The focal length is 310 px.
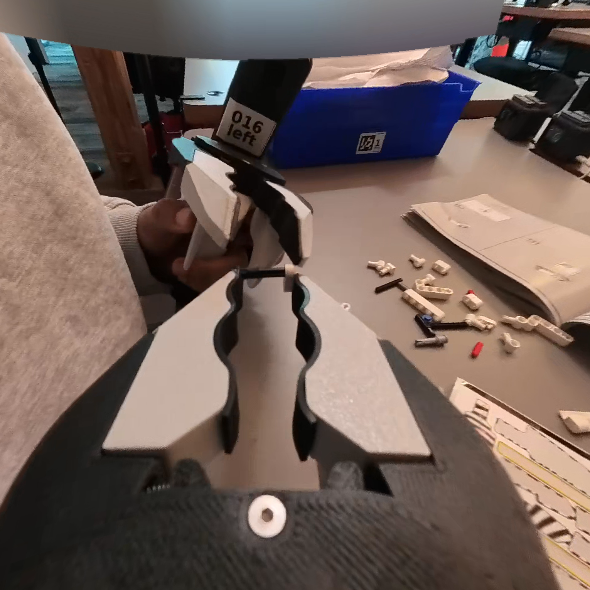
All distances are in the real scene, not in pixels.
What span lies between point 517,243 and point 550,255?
0.029m

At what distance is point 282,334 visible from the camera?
254 mm

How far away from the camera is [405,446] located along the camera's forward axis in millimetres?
66

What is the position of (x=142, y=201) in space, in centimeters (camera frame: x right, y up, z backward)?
(-86.6, 52.5, -169.1)

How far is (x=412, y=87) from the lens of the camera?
0.427 m

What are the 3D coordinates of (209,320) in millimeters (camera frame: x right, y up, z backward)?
(-28, -8, -98)

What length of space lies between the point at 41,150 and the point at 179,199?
0.275ft

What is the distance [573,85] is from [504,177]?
227mm

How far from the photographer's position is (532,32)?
1.914 metres

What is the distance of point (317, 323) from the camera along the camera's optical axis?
0.330 feet

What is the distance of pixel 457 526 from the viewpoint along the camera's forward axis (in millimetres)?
54

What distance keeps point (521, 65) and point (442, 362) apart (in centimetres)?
302.1

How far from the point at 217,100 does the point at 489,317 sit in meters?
0.573

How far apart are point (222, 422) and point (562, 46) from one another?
2.784 metres

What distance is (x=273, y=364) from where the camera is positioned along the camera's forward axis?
0.233 m

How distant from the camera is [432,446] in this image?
0.218ft

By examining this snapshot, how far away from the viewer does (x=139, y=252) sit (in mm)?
248

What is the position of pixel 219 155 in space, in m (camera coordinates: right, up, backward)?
(-0.052, 0.093, -0.206)
